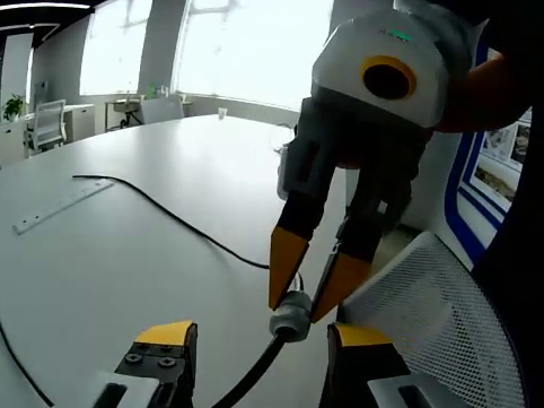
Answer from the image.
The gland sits 0.123 m from the camera.
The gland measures 0.021 m across.
